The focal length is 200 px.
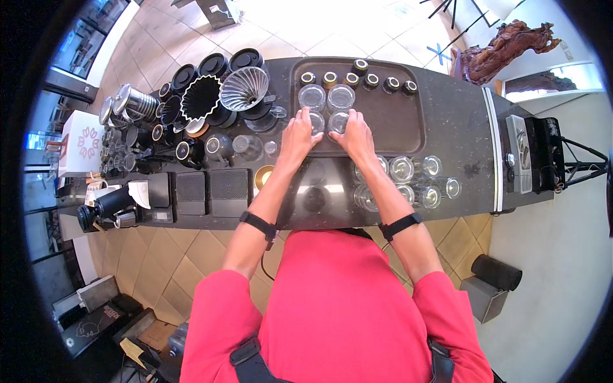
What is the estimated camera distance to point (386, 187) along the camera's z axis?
1.255 feet

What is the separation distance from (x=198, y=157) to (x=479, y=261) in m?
2.352

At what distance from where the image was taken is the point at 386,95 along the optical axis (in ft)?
1.968

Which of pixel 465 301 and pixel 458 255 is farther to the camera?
pixel 458 255

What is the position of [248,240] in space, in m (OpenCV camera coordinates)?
(-0.133, 0.084, 0.328)

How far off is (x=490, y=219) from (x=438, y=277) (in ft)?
7.226

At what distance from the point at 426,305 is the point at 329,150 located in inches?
19.76

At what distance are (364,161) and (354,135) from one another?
0.218 feet

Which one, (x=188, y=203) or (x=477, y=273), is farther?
(x=477, y=273)

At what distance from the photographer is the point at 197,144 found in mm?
574

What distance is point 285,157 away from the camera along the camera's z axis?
1.361 feet

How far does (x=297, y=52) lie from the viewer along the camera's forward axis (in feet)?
4.638

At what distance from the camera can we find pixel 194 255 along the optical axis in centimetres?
146.1

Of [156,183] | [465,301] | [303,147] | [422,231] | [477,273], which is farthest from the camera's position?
[477,273]

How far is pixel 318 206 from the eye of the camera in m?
1.257

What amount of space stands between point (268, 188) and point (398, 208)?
0.851ft

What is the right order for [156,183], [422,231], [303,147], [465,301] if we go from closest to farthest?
[465,301] → [422,231] → [303,147] → [156,183]

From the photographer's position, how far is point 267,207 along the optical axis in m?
0.366

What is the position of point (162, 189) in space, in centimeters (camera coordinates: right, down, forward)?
(-60.0, -1.8, 55.4)

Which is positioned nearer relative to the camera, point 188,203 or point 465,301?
point 465,301

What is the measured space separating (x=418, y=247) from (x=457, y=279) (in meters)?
1.958

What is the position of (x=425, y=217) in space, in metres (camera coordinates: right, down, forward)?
(0.382, 0.089, 0.658)

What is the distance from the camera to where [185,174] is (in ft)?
1.846
